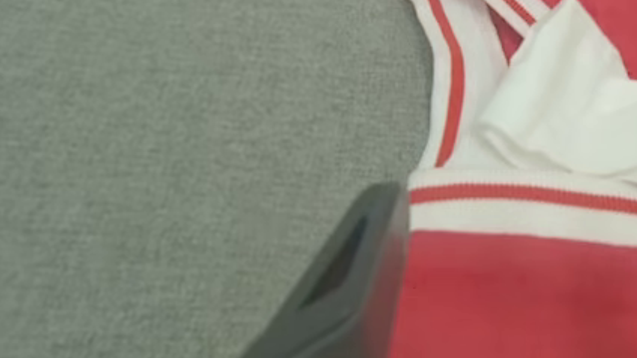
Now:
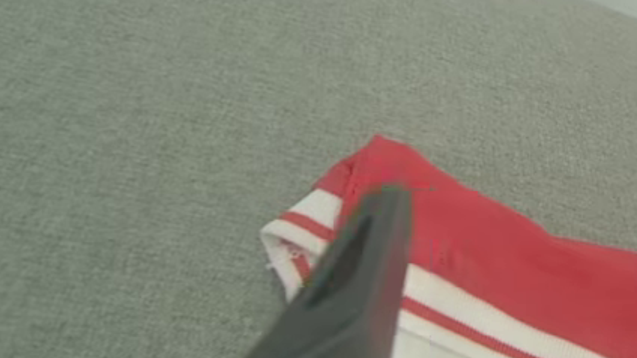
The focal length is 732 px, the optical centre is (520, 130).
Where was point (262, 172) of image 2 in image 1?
[307, 120]
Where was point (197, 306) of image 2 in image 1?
[251, 293]
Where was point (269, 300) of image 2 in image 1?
hidden
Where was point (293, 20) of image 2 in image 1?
out of view
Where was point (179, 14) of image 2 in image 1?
out of view
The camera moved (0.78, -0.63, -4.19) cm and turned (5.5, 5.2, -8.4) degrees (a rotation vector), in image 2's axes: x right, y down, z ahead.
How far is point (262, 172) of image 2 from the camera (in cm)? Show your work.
Same point in image 1: (307, 120)
Lens distortion: small
Corrected for the turn = (307, 120) rotated by (-5.5, -5.2, 8.4) degrees = (231, 154)
Shift in x = 231 - 262 = -31 px
Pixels from centre = 231 - 520 = -289 px
Depth = (focal length · move right - pixels from centre · move ahead) / shift = (732 · 0.78 - (-289) · (-4.19)) / (-31) = (570.96 - 1210.91) / (-31) = -639.95 / (-31) = 20.6 cm
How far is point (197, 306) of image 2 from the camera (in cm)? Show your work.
Same point in image 1: (251, 293)
Lens distortion: small
Corrected for the turn = (251, 293) rotated by (-5.5, -5.2, 8.4) degrees = (137, 327)
Shift in x = 137 - 197 = -60 px
Pixels from centre = 137 - 520 = -383 px
Depth = (focal length · move right - pixels from centre · move ahead) / shift = (732 · 0.78 - (-383) · (-4.19)) / (-60) = (570.96 - 1604.77) / (-60) = -1033.81 / (-60) = 17.2 cm
